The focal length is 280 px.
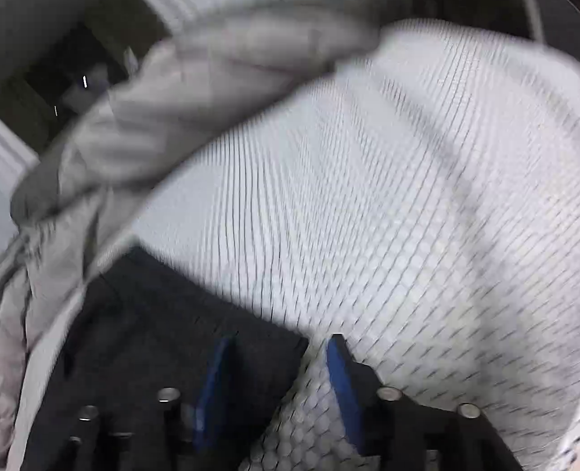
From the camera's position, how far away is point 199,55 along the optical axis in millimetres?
357

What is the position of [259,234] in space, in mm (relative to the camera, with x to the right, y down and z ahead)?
(-25, -1, 226)

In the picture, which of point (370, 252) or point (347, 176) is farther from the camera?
point (347, 176)

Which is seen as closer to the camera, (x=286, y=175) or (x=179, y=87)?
(x=286, y=175)

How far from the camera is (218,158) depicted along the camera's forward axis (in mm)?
377

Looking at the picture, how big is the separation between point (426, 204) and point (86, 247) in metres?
0.571

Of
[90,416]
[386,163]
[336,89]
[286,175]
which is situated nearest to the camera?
[90,416]

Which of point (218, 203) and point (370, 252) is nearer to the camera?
point (370, 252)

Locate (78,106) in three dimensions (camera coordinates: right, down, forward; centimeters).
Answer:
(-268.3, -181.9, 256.5)

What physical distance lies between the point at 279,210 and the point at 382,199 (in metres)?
0.087

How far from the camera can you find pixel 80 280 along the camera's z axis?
1.458ft

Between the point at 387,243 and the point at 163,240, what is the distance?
256 mm

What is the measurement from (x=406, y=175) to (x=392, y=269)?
7.6 centimetres

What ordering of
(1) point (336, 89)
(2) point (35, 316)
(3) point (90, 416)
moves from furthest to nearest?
(2) point (35, 316)
(1) point (336, 89)
(3) point (90, 416)

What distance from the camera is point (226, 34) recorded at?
341 millimetres

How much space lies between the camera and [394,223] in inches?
6.50

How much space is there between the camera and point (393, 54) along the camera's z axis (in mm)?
306

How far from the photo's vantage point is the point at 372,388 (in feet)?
0.260

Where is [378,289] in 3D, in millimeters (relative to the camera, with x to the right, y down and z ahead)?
(49, 28, 145)

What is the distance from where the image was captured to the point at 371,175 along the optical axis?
0.202 m

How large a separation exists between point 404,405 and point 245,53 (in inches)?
17.36

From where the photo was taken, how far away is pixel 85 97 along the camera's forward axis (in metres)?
2.594

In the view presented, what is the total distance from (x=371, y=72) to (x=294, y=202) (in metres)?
0.222
